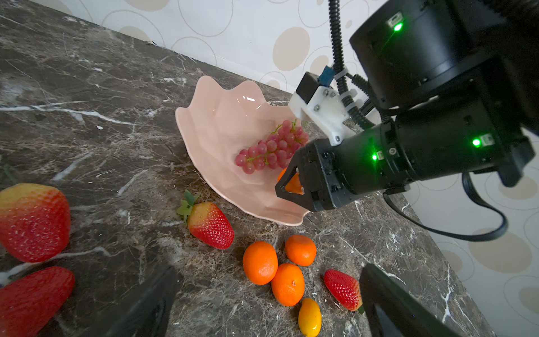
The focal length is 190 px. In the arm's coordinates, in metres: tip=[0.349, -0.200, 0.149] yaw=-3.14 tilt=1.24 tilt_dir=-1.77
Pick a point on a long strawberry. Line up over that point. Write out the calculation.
Long strawberry: at (49, 281)
Spot straight below the gripper: (193, 312)
Error right in the picture: about -0.111 m
Error up in the picture: about 0.011 m
Picture right, in the arm's axes = (cos(yaw), sin(yaw)) = (cos(-3.14), sin(-3.14)) = (-1.000, -0.002)
Picture up, in the arm's axes = (-sin(yaw), cos(yaw)) = (0.002, -1.000)
Move = error right * picture right + error up * picture up = -0.111 * (-1.000, -0.002) + 0.011 * (0.002, -1.000) = (0.111, -0.011) m
New position = tip + move = (0.349, -0.200) + (0.111, -0.011) = (0.460, -0.211) m
Distance to move = sqrt(0.111^2 + (-0.011)^2) = 0.112 m
Already lined up (within 0.02 m)? 0.112 >= 0.02, so no
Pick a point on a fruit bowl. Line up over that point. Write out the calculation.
Fruit bowl: at (227, 118)
Spot straight below the gripper: (193, 312)
Error right in the picture: about -0.013 m, after correcting for the viewing angle (in raw pixels, the point is right of the landing spot)
Error up in the picture: about 0.252 m
Picture right, in the arm's axes = (cos(yaw), sin(yaw)) = (cos(-3.14), sin(-3.14)) = (-1.000, -0.002)
Picture up, in the arm's axes = (-sin(yaw), cos(yaw)) = (0.002, -1.000)
Move = error right * picture right + error up * picture up = -0.013 * (-1.000, -0.002) + 0.252 * (0.002, -1.000) = (0.014, -0.252) m
New position = tip + move = (0.349, -0.200) + (0.014, -0.252) = (0.363, -0.452) m
Distance to move = sqrt(0.014^2 + (-0.252)^2) = 0.252 m
Already lined up (within 0.02 m)? 0.252 >= 0.02, so no
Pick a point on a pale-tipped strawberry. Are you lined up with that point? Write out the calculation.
Pale-tipped strawberry: at (208, 225)
Spot straight below the gripper: (193, 312)
Error right in the picture: about -0.008 m, after correcting for the viewing angle (in raw pixels, the point is right of the landing spot)
Error up in the picture: about 0.071 m
Picture right, in the arm's axes = (cos(yaw), sin(yaw)) = (cos(-3.14), sin(-3.14)) = (-1.000, -0.002)
Picture up, in the arm's axes = (-sin(yaw), cos(yaw)) = (0.002, -1.000)
Move = error right * picture right + error up * picture up = -0.008 * (-1.000, -0.002) + 0.071 * (0.002, -1.000) = (0.008, -0.071) m
New position = tip + move = (0.349, -0.200) + (0.008, -0.071) = (0.357, -0.271) m
Distance to move = sqrt(0.008^2 + (-0.071)^2) = 0.071 m
Lined up (within 0.02 m)? 0.071 >= 0.02, so no
